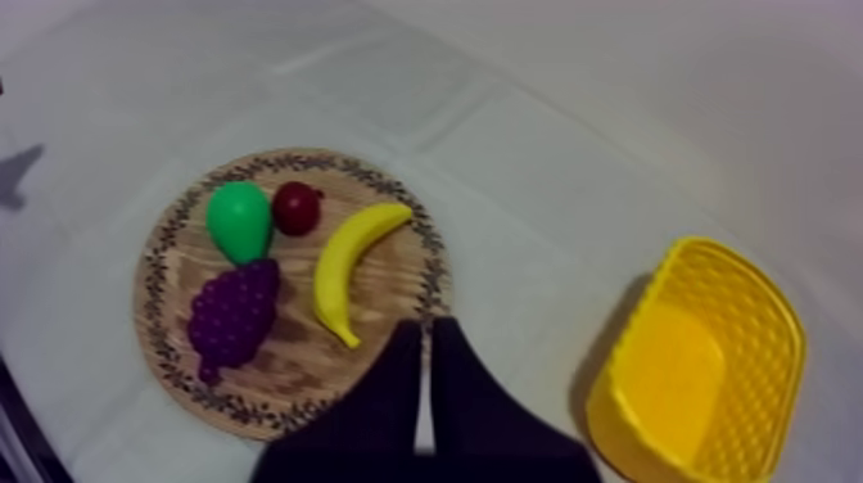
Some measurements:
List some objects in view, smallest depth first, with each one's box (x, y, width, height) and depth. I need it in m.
- purple toy grapes: [187, 258, 93, 127]; 0.376 m
- round wooden board: [134, 149, 317, 292]; 0.407 m
- green toy pear: [205, 182, 67, 84]; 0.417 m
- yellow toy banana: [313, 203, 99, 145]; 0.431 m
- red toy fruit: [272, 181, 48, 55]; 0.449 m
- yellow plastic basket: [586, 238, 219, 245]; 0.456 m

